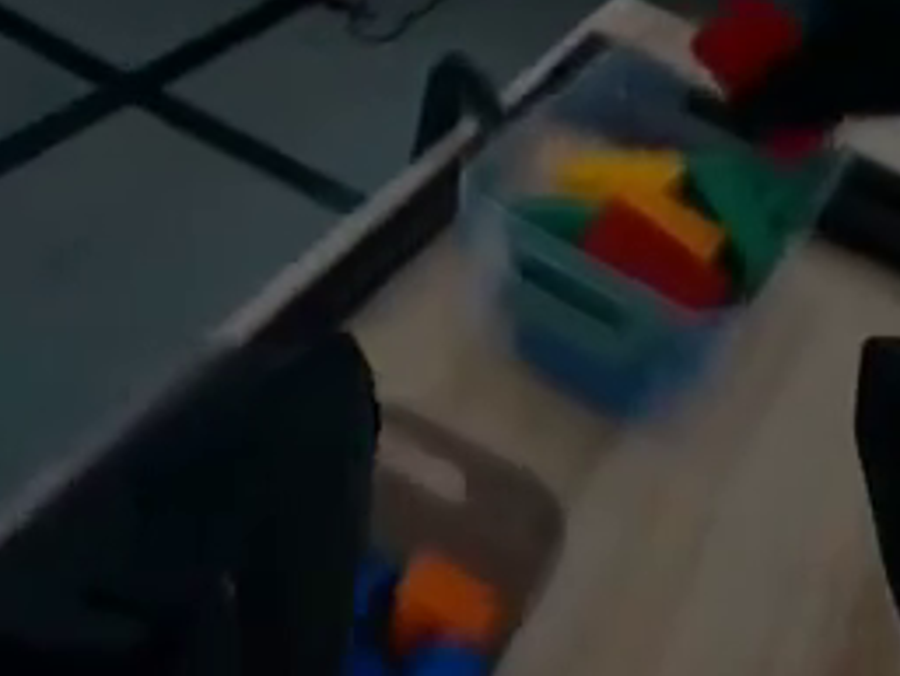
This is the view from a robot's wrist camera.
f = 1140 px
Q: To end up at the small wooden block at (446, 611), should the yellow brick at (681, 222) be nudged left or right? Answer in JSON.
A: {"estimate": "left"}
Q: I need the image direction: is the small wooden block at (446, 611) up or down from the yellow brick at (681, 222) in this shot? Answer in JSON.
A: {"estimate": "down"}
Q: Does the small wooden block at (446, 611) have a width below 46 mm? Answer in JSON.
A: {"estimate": true}
